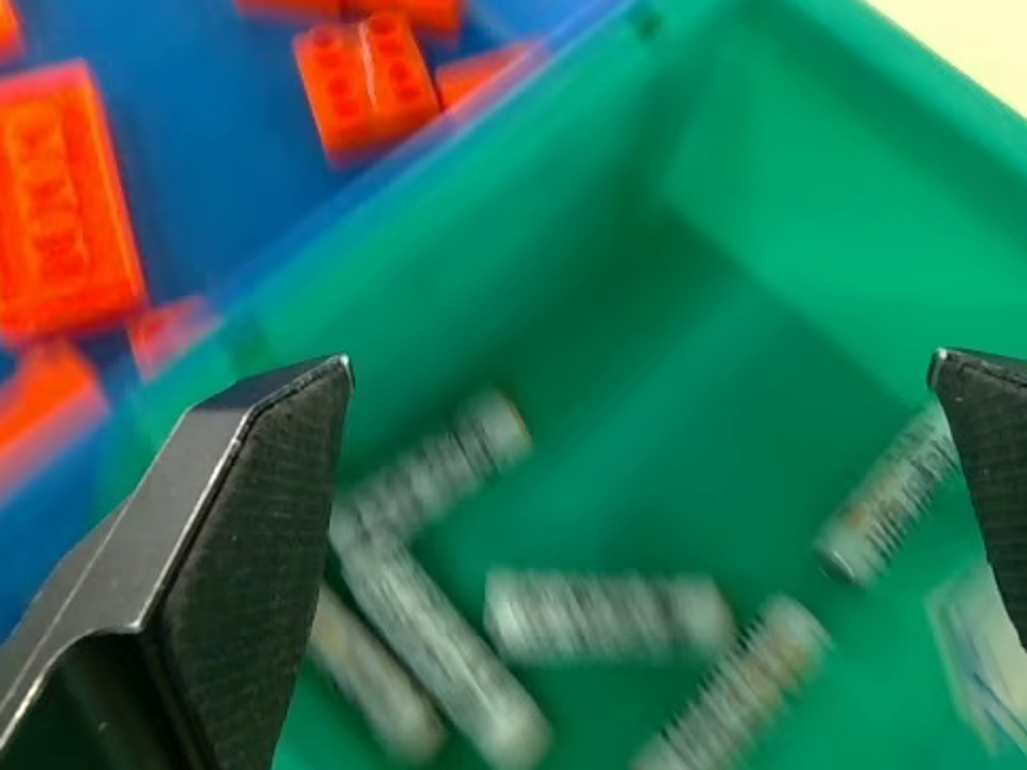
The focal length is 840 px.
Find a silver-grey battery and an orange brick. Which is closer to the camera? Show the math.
Silver-grey battery: pixel (447, 658), depth: about 18.0 cm
Orange brick: pixel (54, 232), depth: about 20.2 cm
Compare the depths: 18.0 < 20.2
Closer: silver-grey battery
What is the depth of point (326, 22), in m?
0.24
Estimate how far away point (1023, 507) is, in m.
0.08
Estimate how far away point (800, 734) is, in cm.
18.4
